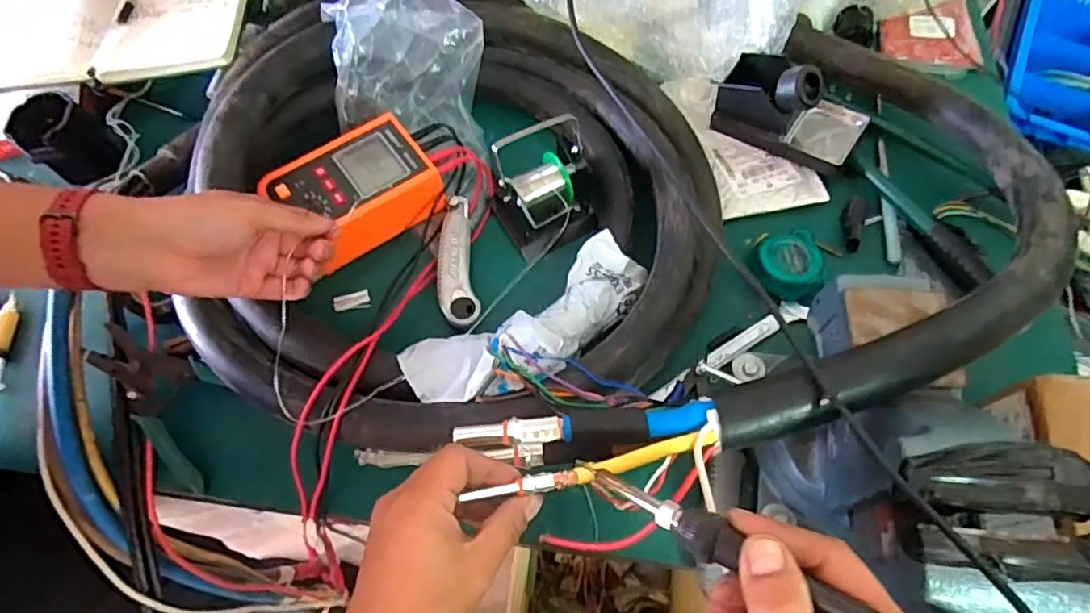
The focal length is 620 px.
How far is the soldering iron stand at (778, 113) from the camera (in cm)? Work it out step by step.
Endpoints: (718, 84), (858, 140)
True size ~ 15.7 cm
Apparent size = sqrt((858 - 718)**2 + (140 - 84)**2) = 151 px
Distance = focal length * true size / apparent size = 620 * 15.7 / 151 = 64.5 cm
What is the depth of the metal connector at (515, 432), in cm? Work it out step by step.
Endpoints: (452, 436), (564, 428)
True size ~ 7.1 cm
Apparent size = sqrt((564 - 452)**2 + (436 - 428)**2) = 112 px
Distance = focal length * true size / apparent size = 620 * 7.1 / 112 = 39.3 cm
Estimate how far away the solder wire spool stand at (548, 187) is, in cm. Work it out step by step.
Endpoints: (537, 122), (537, 260)
True size ~ 13.6 cm
Apparent size = 260 - 122 = 138 px
Distance = focal length * true size / apparent size = 620 * 13.6 / 138 = 61.1 cm
